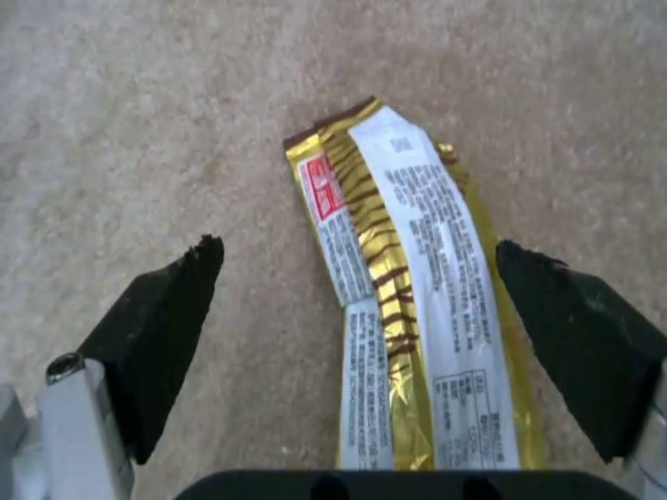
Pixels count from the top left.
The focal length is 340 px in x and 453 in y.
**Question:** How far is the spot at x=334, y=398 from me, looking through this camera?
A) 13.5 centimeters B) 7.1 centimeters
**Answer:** A

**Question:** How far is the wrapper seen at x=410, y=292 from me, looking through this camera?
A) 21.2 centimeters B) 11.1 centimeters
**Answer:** B

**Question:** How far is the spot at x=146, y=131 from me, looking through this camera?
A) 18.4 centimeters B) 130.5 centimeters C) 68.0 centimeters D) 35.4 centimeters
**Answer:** A

